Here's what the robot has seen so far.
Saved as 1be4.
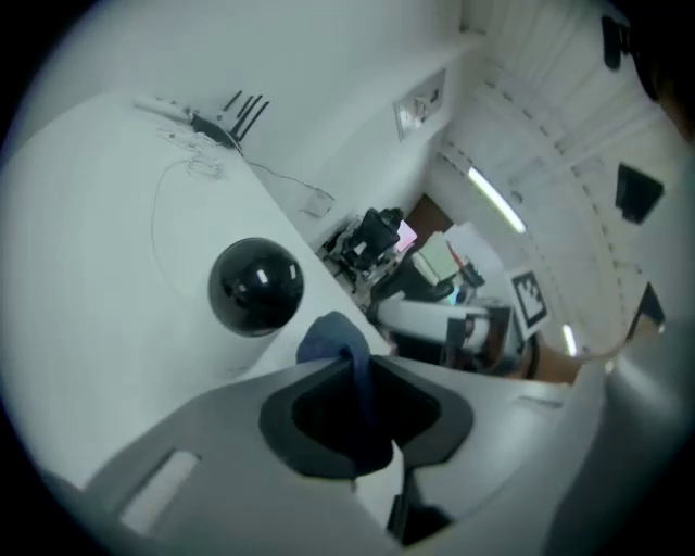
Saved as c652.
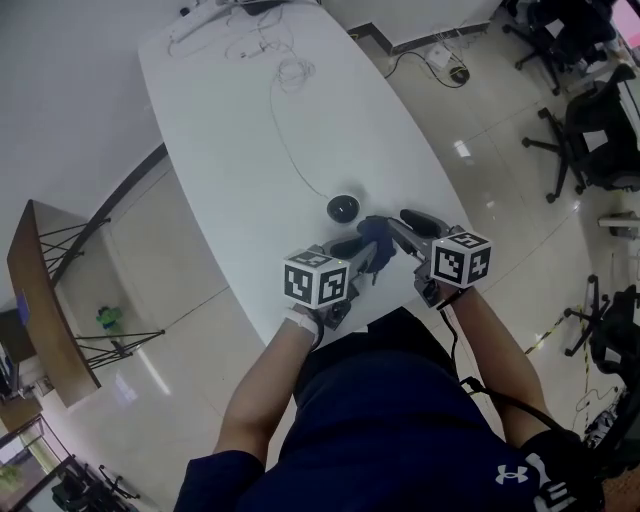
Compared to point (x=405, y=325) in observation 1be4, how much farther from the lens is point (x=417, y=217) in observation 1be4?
I'd say 3994 millimetres.
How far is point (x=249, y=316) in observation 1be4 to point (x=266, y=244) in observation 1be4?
My estimate is 43 millimetres.
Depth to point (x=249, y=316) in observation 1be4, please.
The camera is 80 millimetres from point (x=249, y=316) in observation 1be4.
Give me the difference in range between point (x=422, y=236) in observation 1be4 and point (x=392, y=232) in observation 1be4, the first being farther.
Looks like 2471 millimetres.
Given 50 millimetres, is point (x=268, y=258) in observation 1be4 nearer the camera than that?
No
